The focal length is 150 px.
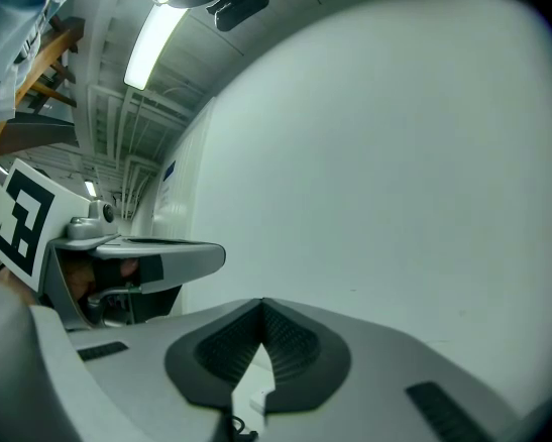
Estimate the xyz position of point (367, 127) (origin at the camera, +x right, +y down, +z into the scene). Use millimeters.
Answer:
(195, -194, 269)

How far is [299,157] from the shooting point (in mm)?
352

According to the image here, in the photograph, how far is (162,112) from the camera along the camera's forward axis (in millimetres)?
862

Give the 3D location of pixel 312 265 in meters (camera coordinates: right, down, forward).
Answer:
(0.067, 0.082, 0.270)

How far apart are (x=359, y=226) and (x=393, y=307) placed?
0.137 metres

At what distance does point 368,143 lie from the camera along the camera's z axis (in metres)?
0.261

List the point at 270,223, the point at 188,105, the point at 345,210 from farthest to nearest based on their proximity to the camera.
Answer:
the point at 188,105 > the point at 270,223 > the point at 345,210

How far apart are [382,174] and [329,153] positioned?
0.119 metres

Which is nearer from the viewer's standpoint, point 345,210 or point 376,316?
point 376,316

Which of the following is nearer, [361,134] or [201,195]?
[361,134]

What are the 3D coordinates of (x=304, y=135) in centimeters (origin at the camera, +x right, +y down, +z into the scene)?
(7.5, -21.8, 36.1)

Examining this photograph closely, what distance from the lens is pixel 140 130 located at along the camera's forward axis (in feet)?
2.918

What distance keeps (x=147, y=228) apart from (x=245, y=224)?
1338mm

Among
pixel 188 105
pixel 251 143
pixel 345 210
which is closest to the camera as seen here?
pixel 345 210

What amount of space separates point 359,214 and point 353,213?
0.034 ft

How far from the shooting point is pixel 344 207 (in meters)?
0.263

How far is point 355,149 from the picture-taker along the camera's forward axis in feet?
0.903

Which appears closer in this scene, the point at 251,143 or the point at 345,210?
the point at 345,210

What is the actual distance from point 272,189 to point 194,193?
46.0 cm

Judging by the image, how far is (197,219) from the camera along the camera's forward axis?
562 millimetres

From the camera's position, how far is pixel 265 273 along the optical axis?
322 millimetres

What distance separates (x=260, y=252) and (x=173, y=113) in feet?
4.673

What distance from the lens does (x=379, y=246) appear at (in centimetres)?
21.5
